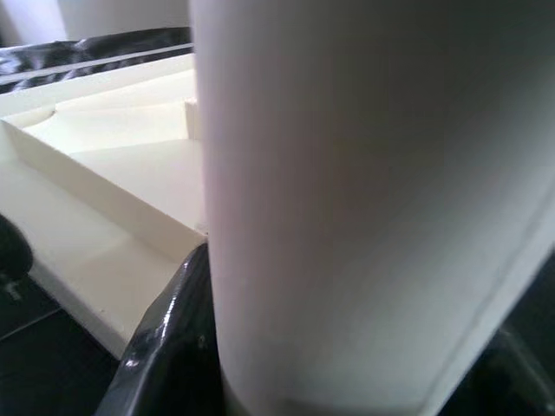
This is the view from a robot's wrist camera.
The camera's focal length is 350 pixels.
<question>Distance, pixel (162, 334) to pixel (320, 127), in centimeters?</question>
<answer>Roughly 4.2 centimeters.</answer>
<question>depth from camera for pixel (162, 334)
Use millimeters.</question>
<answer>Roughly 58 millimeters.</answer>
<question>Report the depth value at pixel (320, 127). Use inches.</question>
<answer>Roughly 1.7 inches.</answer>
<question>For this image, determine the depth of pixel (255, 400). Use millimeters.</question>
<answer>Roughly 58 millimeters.</answer>
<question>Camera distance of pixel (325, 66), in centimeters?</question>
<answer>Roughly 4.0 centimeters.</answer>
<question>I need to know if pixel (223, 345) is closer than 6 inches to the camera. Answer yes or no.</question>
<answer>Yes.</answer>
